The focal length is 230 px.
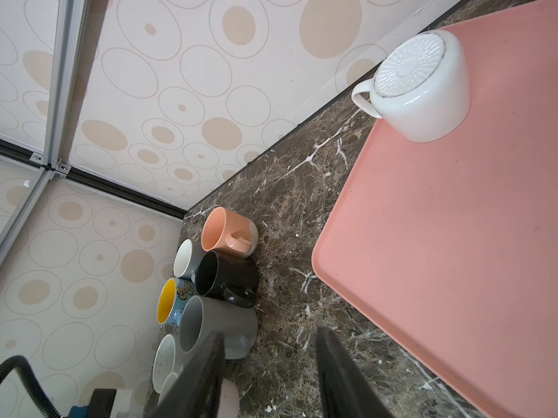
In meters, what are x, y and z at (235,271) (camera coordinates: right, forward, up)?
(-0.080, 0.430, -0.108)

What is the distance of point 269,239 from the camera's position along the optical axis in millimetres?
482

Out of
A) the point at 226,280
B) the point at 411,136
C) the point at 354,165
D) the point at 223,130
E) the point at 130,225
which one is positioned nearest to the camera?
the point at 411,136

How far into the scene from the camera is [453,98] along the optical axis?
0.26m

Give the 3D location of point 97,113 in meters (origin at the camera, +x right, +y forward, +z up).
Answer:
(-0.445, 0.552, 0.218)

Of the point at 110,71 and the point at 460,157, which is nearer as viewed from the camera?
the point at 460,157

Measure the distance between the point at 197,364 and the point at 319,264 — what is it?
0.31 meters

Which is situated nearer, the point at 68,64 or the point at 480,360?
the point at 480,360

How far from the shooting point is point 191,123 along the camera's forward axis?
58.1cm

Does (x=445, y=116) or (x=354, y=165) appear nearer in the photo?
(x=445, y=116)

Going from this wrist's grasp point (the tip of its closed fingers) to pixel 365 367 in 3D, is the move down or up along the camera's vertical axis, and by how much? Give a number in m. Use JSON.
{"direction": "down", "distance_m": 0.124}

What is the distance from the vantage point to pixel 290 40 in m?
0.42

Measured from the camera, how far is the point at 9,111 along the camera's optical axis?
1.771 feet

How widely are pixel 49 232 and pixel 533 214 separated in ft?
3.24

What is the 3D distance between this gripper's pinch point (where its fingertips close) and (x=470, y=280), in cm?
23.9

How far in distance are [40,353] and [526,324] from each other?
2.991ft

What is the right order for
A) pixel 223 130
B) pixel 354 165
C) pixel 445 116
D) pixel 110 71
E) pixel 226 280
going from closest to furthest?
pixel 445 116 → pixel 354 165 → pixel 226 280 → pixel 110 71 → pixel 223 130

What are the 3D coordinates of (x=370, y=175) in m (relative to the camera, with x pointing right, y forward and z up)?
(0.136, 0.356, 0.047)

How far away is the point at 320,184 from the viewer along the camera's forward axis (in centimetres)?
42.8

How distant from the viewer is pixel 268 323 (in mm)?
407

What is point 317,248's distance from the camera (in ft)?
1.21

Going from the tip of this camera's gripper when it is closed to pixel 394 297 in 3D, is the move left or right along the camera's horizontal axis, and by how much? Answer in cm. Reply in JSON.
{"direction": "right", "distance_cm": 13.9}

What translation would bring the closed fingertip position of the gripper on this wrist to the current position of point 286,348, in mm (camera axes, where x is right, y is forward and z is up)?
(15, 271, -153)

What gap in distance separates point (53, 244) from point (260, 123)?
2.196ft

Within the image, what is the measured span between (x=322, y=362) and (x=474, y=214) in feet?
0.84

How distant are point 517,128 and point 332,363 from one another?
313mm

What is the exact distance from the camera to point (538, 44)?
0.849 ft
